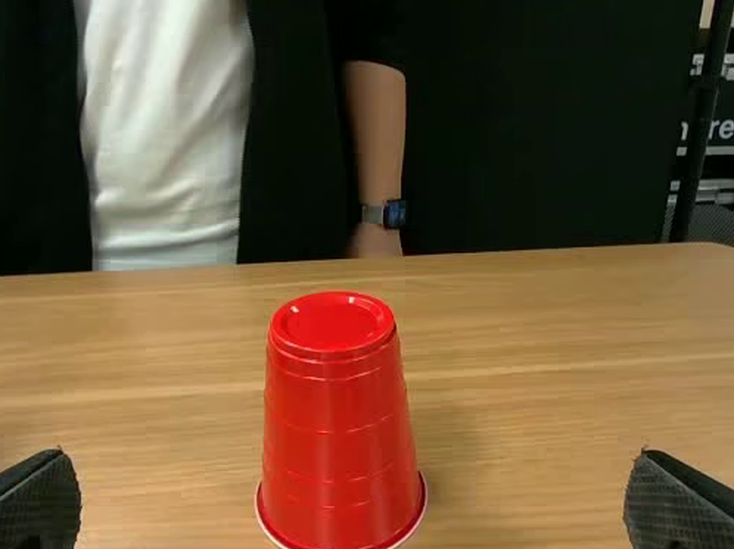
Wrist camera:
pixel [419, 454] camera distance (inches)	14.1
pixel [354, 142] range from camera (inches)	26.5
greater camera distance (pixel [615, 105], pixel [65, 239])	pixel [615, 105]
